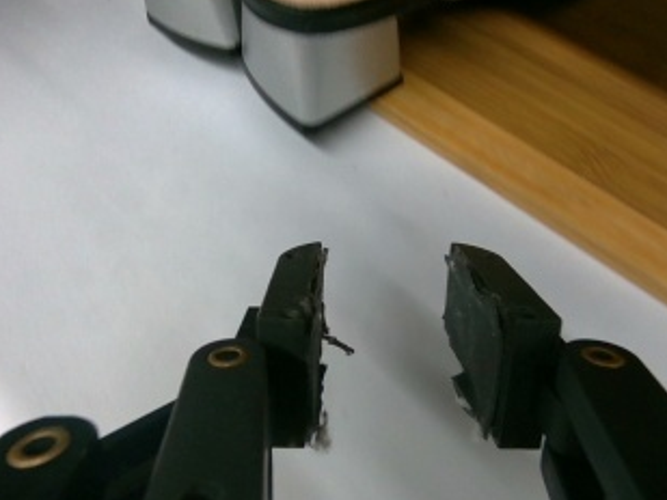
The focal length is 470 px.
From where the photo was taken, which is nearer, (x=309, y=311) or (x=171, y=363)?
(x=309, y=311)

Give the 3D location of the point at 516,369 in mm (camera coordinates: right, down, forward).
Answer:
(28, 19, 72)

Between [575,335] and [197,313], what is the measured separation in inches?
5.25

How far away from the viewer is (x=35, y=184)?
0.640ft

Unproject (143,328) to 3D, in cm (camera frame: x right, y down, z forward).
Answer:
(-6.8, 2.8, 16.9)

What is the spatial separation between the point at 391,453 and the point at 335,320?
0.047 meters

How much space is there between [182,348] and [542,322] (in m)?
0.130

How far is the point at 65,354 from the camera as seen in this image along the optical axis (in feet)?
0.546

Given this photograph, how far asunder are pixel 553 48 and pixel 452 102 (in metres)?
0.059

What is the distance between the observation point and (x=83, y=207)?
0.189m

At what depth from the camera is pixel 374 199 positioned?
184 mm

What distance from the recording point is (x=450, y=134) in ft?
0.609

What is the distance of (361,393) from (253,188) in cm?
8.9

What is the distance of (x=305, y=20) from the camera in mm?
146

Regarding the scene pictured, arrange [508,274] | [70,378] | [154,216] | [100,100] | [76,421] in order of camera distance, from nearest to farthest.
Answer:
[76,421] → [508,274] → [70,378] → [154,216] → [100,100]

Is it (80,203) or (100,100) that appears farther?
(100,100)

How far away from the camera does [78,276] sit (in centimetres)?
17.8

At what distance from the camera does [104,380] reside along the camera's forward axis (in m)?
0.162

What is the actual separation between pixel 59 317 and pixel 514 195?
17.5 centimetres

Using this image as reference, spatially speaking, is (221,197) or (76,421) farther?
(221,197)

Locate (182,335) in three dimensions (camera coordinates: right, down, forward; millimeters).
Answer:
(-53, 30, 167)

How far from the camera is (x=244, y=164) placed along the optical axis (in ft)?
0.634

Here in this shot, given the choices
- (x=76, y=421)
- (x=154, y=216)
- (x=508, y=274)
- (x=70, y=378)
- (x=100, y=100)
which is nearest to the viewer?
(x=76, y=421)
